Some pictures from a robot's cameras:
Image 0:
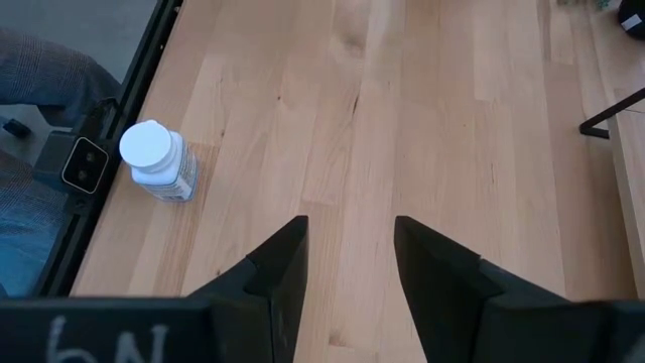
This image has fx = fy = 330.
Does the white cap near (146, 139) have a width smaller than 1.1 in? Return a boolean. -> false
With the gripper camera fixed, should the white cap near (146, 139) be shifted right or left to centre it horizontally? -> right
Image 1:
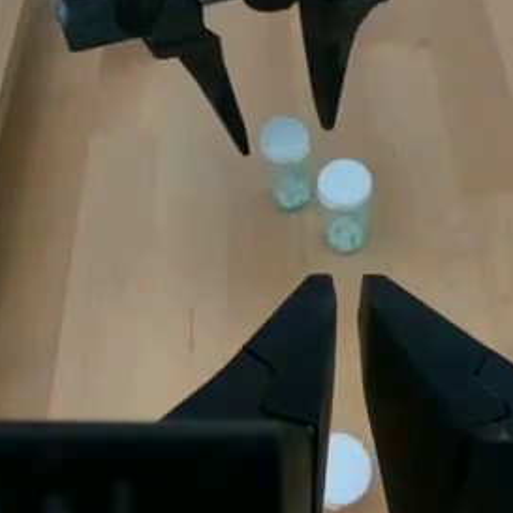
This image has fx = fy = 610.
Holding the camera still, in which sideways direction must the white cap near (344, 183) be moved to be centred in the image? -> left
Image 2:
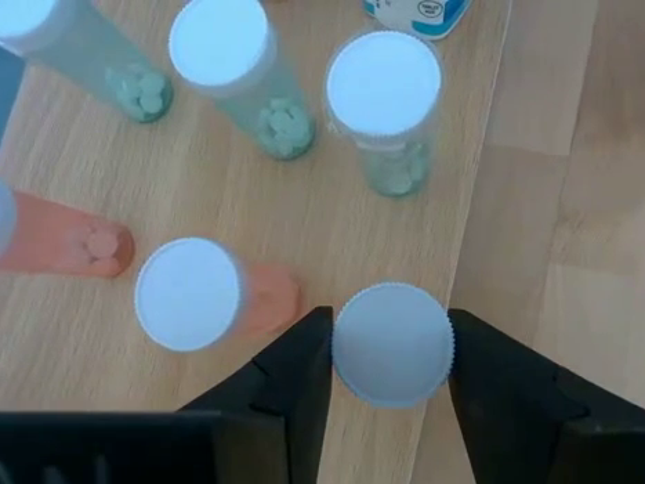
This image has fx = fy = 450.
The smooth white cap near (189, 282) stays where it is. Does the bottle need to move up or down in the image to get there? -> down
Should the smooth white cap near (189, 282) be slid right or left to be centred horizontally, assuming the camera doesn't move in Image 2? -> right
